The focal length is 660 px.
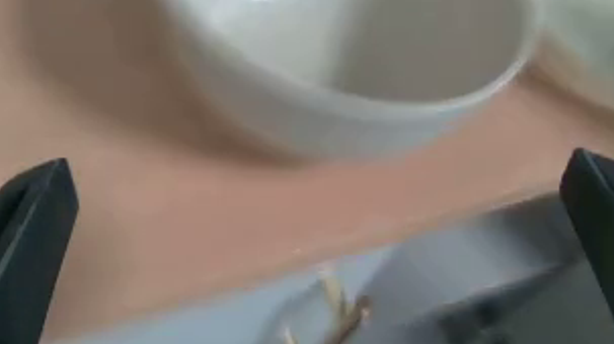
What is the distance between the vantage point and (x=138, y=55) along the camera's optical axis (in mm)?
270

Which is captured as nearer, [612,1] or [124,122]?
[124,122]

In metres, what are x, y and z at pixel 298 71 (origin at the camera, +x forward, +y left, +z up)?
(0.286, 0.004, 0.043)

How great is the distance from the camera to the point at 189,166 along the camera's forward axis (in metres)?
0.241

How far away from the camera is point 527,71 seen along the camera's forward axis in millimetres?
335

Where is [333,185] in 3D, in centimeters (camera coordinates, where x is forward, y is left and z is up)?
(25.5, -1.0, -0.5)

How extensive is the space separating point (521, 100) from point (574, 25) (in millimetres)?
84

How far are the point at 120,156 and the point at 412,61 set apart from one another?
0.125 m

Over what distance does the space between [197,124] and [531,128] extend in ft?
0.506

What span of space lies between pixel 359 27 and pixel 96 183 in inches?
5.42

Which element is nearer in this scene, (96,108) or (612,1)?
(96,108)

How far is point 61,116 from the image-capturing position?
0.239m

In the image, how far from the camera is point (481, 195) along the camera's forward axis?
0.272 metres

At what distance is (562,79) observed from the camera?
33.5 centimetres

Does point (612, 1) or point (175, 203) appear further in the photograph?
point (612, 1)

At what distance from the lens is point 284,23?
11.38 inches

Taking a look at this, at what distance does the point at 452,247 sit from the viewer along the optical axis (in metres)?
0.719

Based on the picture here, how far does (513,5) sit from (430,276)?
47.5 cm

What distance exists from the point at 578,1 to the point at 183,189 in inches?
10.85

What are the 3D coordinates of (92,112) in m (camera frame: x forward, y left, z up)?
(0.244, 0.081, 0.022)

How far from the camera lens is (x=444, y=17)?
275 millimetres
